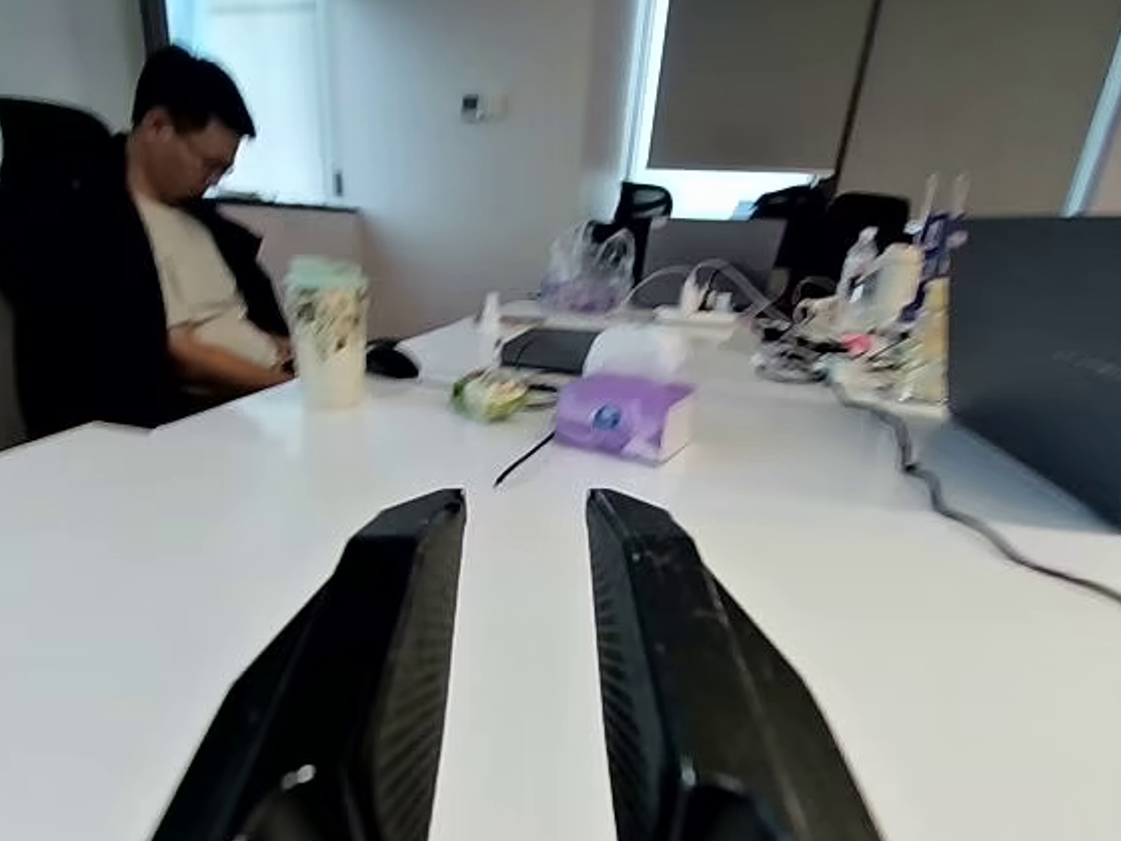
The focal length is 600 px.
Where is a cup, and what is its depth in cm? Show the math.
Location: (325, 331)
Edge pixels: (291, 332), (365, 332)
Apparent size = 365 − 291 = 74 px
Real size ≈ 7.7 cm
Distance from the camera = focal length × real size / apparent size = 600 × 7.7 / 74 = 62.4 cm
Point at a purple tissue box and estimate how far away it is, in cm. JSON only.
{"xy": [627, 413], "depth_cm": 57.4}
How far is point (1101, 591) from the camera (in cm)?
38.9
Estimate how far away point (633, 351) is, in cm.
64.9
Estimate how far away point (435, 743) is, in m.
0.069
